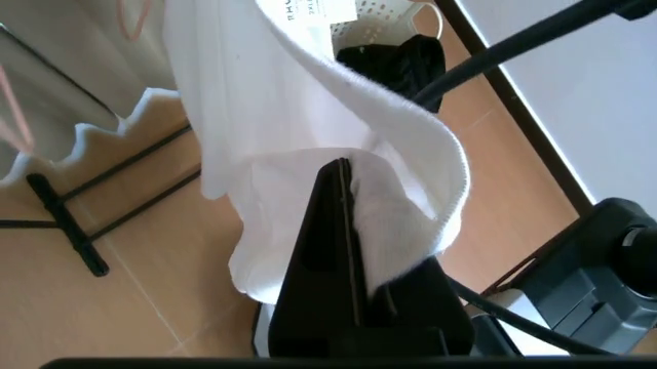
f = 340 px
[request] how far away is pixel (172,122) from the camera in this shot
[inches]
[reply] About 49 in from the camera.
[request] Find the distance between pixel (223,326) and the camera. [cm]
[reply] 117 cm or so.
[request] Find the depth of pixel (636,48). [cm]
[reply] Roughly 105 cm.
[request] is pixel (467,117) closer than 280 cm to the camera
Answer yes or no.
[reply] Yes
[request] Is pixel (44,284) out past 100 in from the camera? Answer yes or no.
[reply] No
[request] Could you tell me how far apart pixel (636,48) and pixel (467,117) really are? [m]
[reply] About 0.61 m, straight-line.
